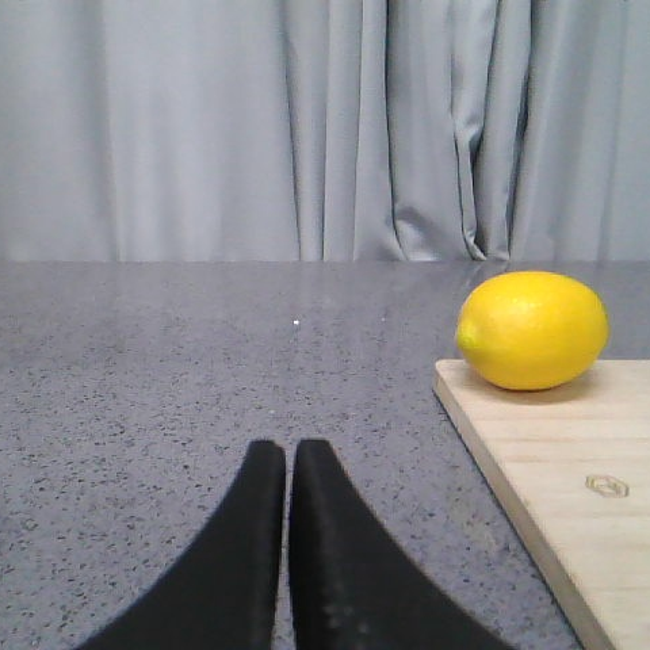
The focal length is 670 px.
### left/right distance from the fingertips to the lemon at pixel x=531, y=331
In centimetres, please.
Right by 12.7 centimetres.

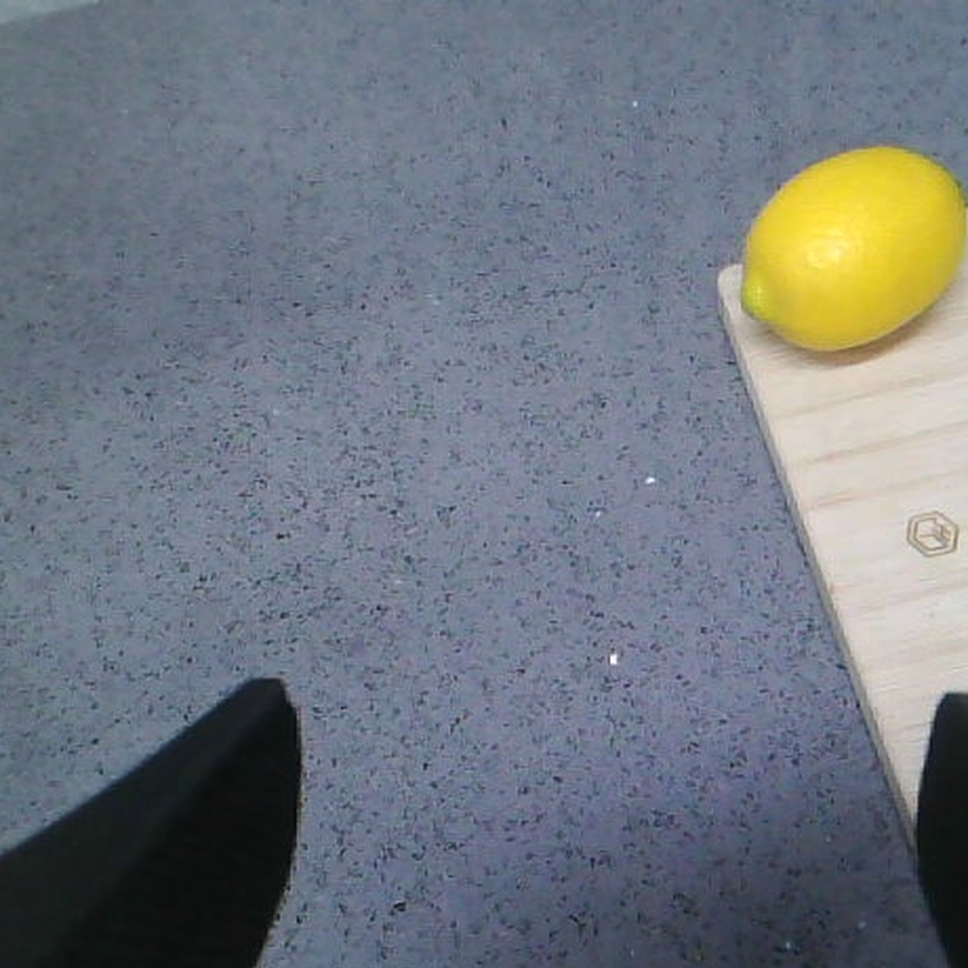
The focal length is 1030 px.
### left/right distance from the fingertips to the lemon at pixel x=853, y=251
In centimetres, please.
Right by 8.4 centimetres.

